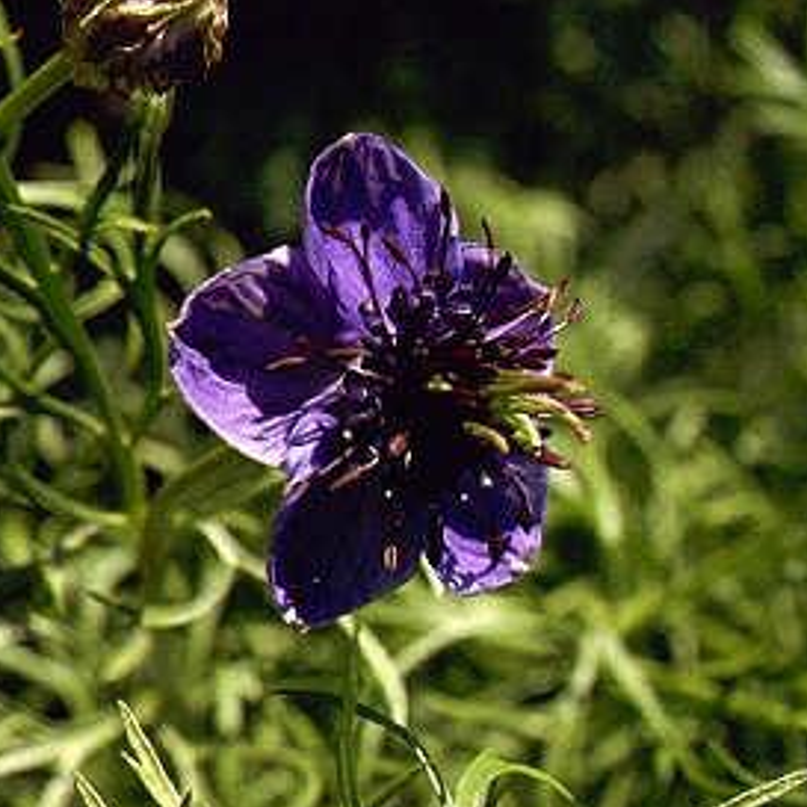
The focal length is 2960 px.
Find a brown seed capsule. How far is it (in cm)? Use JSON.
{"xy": [140, 7], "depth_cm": 24.4}
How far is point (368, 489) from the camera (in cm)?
26.1
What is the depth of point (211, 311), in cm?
25.8
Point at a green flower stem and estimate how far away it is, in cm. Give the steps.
Location: (48, 270)
Edges: (7, 99), (137, 518)
Apparent size = √((137 - 7)² + (518 - 99)²) = 439 px
True size ≈ 3.8 cm
Distance from the camera = focal length × true size / apparent size = 2960 × 3.8 / 439 = 25.6 cm
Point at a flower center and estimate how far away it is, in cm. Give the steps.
Location: (450, 382)
Edges: (320, 474), (571, 302)
Apparent size = √((571 - 320)² + (474 - 302)²) = 304 px
True size ≈ 2.7 cm
Distance from the camera = focal length × true size / apparent size = 2960 × 2.7 / 304 = 26.3 cm
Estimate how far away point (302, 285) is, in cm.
26.3
